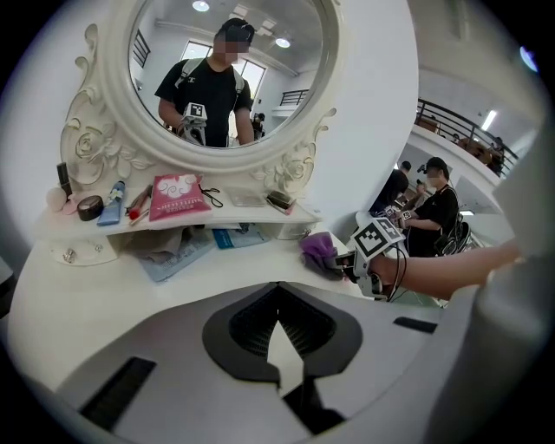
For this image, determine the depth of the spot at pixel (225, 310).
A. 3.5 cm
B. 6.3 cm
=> B.
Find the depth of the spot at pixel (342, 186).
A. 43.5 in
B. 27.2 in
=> B.
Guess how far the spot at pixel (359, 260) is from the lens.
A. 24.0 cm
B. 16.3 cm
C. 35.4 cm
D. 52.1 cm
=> A.
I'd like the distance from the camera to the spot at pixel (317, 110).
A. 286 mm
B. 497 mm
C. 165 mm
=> A.
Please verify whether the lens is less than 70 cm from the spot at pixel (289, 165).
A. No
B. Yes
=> B.
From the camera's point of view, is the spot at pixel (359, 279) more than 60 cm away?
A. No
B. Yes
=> A.
